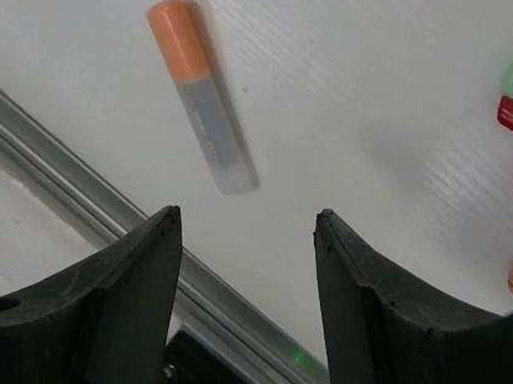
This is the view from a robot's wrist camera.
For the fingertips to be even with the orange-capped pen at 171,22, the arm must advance 5.5 in.
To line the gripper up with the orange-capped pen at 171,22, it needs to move 1.8 in to the left.
